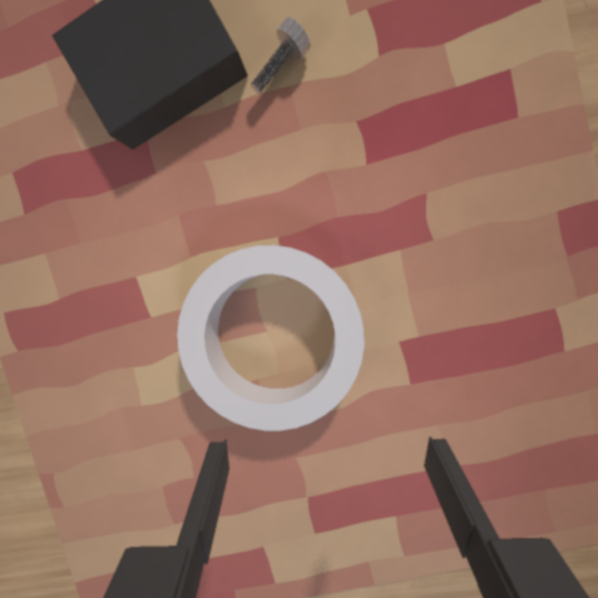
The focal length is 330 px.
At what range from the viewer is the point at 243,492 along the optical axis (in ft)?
0.737

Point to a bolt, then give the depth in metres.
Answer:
(290,47), 0.182 metres

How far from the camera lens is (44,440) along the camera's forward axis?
0.766 feet

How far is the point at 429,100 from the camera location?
0.190 m

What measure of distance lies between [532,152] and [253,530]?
11.83 inches

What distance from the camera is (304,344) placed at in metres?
0.211

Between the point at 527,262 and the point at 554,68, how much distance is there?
0.112 m

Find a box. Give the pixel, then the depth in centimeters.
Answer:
(151,52), 17.8 centimeters

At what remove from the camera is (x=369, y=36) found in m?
0.189

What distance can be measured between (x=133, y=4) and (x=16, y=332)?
21.5cm

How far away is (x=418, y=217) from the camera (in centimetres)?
19.7

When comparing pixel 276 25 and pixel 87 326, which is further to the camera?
pixel 87 326

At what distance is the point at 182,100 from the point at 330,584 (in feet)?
1.065

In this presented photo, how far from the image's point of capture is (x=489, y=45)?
0.184m

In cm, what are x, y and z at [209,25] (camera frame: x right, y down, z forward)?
(-4.7, -14.7, 17.4)

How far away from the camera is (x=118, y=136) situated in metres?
0.189

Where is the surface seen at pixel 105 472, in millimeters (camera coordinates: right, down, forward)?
(-133, 120, 232)
